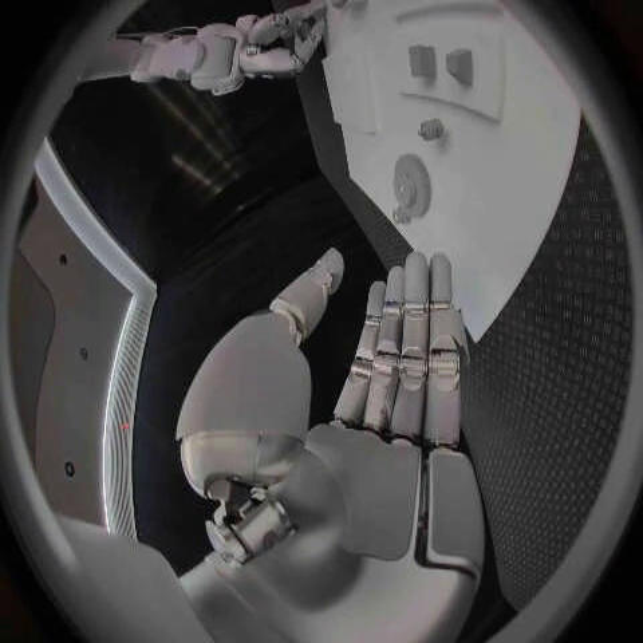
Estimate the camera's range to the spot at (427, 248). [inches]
7.9 inches.
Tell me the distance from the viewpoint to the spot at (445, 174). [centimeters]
12.4 centimeters.
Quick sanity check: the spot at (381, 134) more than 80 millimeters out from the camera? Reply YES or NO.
YES.
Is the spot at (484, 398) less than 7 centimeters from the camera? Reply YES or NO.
NO.
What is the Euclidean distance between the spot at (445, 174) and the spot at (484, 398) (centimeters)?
20.1 centimeters.
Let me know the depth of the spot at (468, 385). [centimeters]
19.4 centimeters.
